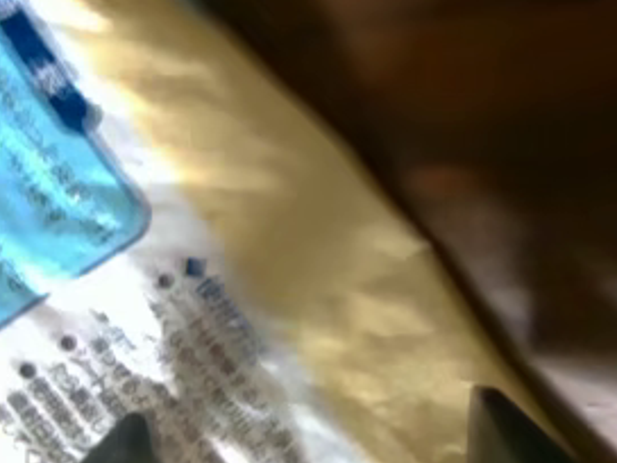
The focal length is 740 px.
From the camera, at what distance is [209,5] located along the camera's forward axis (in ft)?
0.375

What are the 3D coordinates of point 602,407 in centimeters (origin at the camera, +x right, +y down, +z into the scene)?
(4.0, 2.4, 10.4)

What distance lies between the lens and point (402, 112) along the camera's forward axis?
0.340 feet

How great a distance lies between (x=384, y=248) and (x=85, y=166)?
4.2 centimetres

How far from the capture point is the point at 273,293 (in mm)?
97

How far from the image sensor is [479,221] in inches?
4.07

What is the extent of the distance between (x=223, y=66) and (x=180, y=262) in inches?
1.02

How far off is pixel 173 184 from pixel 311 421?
0.036 m

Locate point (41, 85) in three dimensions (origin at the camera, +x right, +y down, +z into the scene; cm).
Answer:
(-3.3, -1.8, 9.0)

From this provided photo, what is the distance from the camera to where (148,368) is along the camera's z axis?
0.318ft

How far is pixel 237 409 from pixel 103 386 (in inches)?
0.71

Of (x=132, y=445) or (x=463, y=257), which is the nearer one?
(x=132, y=445)

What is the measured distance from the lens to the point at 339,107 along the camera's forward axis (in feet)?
0.356

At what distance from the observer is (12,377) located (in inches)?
4.02

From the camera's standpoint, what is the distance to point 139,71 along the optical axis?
90 mm

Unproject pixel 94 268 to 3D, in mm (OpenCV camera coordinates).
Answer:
(-28, 5, 95)

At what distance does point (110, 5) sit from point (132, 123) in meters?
0.015

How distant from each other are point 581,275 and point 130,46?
0.215 feet

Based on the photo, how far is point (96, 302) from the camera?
9.6cm
